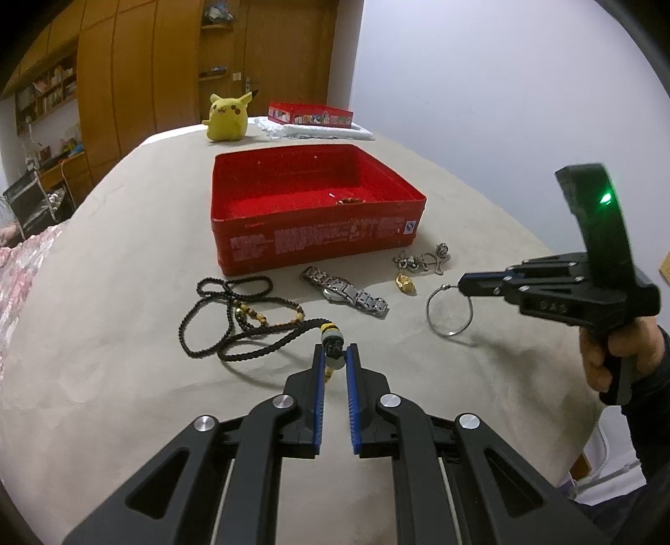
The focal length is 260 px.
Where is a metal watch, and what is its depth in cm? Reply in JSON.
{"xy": [338, 290], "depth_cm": 24.6}
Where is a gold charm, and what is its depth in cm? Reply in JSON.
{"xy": [403, 282], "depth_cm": 26.5}
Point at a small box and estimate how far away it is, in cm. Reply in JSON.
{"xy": [282, 112], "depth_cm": 70.2}
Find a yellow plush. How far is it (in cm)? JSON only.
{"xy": [226, 123], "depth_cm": 58.2}
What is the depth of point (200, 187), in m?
0.40
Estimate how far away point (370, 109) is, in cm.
169.1
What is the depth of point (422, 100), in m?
1.20
